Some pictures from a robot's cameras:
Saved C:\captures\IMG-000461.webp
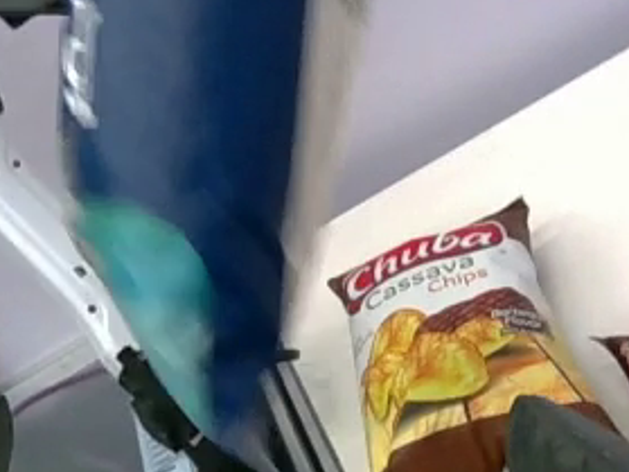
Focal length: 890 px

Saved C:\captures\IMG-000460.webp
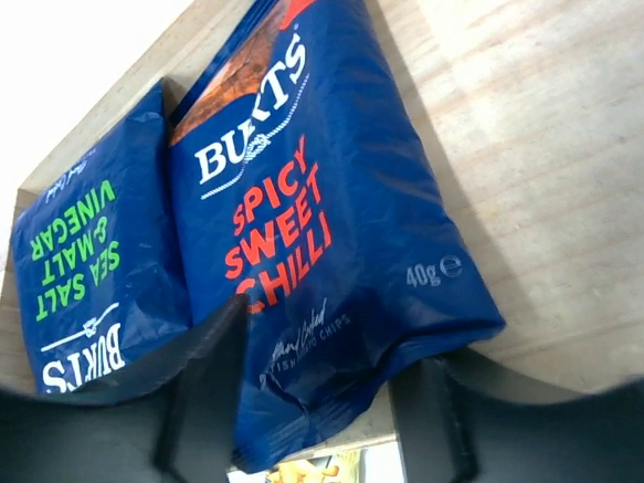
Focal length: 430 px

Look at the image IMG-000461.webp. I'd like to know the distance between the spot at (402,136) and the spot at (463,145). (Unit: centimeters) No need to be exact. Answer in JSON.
{"value_cm": 7}
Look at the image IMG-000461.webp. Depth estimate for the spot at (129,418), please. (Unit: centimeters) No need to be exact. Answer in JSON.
{"value_cm": 79}
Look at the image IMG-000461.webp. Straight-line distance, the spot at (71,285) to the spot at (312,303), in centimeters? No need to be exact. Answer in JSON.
{"value_cm": 28}
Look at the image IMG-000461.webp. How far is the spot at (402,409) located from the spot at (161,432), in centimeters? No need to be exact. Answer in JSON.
{"value_cm": 17}
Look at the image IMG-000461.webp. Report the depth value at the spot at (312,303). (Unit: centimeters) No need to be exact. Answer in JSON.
{"value_cm": 81}
